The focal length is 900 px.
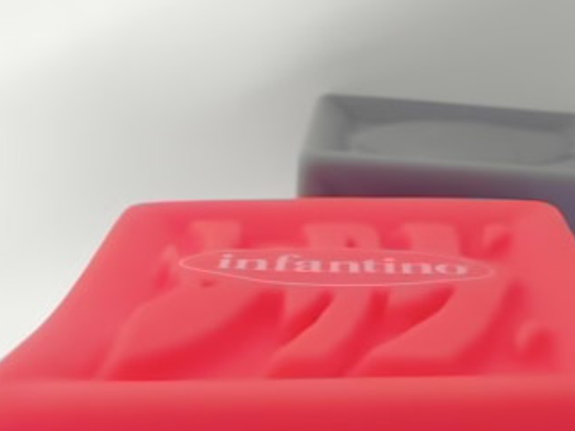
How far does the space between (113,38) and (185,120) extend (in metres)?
0.020

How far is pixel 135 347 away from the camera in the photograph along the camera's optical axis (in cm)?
7.4

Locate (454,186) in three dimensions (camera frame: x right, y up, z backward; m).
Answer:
(0.024, 0.004, -0.127)

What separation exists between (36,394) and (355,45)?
0.385ft

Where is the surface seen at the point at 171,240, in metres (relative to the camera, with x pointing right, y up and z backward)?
(-0.012, -0.003, -0.097)

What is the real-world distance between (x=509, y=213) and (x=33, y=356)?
2.15 inches

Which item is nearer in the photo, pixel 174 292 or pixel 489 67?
pixel 174 292

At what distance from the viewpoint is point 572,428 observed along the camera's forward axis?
67 mm

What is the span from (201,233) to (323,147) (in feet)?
0.136

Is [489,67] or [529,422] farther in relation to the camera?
[489,67]

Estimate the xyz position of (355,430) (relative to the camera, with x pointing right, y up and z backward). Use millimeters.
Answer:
(5, -16, -68)

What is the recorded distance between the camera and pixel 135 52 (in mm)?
177

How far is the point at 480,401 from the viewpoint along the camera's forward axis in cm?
6.7

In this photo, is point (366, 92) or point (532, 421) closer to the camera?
point (532, 421)

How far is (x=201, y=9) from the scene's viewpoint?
17.4 cm

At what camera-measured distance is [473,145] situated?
144 mm

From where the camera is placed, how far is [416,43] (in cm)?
17.2

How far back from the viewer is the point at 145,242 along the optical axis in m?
0.096

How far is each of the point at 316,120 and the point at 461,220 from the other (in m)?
0.067

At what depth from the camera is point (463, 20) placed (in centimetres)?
17.0
